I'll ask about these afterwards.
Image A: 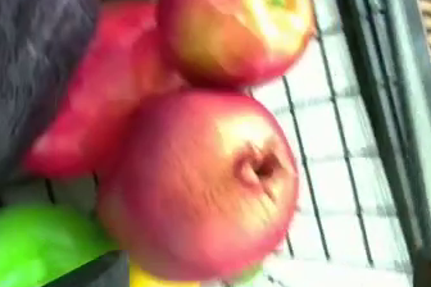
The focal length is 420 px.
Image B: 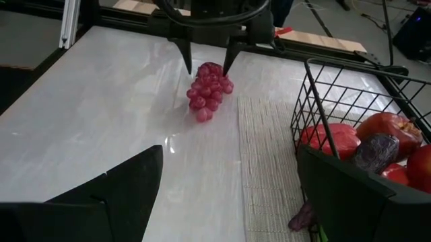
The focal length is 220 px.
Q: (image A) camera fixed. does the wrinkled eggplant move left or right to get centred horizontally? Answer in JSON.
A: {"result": "right"}
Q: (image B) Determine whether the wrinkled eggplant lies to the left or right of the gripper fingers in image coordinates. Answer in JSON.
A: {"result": "right"}
